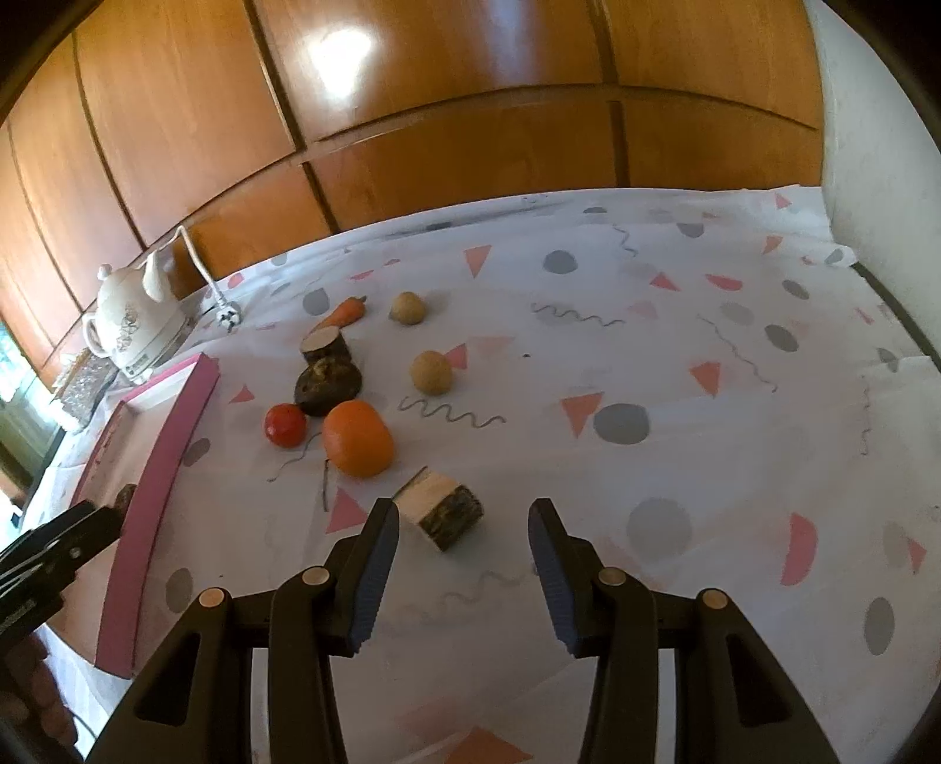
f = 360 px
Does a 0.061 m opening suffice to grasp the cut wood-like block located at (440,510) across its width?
Yep.
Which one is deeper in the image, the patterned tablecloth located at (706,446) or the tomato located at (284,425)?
The farther one is the tomato.
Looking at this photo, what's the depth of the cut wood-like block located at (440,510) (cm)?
That's 13.4 cm.
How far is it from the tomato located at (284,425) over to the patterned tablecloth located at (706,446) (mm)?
It comes to 236 mm.
